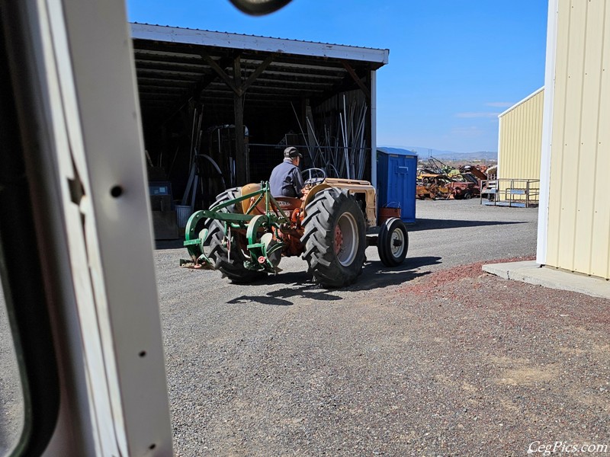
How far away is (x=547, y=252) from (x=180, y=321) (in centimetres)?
445

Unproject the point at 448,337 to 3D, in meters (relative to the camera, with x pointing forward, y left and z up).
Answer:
(3.99, -1.15, -0.87)

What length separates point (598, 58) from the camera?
5418 millimetres

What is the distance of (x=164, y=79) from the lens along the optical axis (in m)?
14.1

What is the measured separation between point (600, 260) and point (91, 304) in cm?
581

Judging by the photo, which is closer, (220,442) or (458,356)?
(220,442)

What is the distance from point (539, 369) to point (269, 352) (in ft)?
6.28

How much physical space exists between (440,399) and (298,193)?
3.89 m

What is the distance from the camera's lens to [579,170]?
5699 mm

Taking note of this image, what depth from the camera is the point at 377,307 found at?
16.3ft

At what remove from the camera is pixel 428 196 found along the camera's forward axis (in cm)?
2816

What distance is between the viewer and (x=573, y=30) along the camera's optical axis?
5.75 metres

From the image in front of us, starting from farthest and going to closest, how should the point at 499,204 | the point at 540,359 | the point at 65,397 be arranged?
the point at 499,204 > the point at 540,359 > the point at 65,397

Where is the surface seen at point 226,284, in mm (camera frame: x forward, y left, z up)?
(6426, 1003, -719)

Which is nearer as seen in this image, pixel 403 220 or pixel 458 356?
pixel 458 356

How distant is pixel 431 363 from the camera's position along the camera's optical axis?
3516 millimetres

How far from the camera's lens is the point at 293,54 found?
11.8 metres

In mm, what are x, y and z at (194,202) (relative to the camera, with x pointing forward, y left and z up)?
(14273, 3141, 728)

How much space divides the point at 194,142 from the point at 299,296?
10.4m

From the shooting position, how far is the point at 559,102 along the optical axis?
5.97 m

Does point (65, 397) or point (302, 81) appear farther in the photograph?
point (302, 81)

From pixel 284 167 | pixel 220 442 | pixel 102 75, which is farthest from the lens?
pixel 284 167

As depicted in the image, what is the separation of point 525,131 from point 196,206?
16.3 meters
